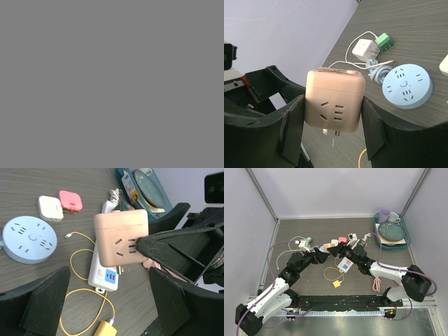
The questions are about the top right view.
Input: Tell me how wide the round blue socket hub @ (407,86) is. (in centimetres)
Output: About 9.7 centimetres.
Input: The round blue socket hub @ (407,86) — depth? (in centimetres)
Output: 29.3 centimetres from the camera.
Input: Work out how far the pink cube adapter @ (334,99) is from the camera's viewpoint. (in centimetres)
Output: Somewhere near 13.0 centimetres.
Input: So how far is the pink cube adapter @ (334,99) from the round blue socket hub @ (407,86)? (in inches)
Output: ~8.9 inches
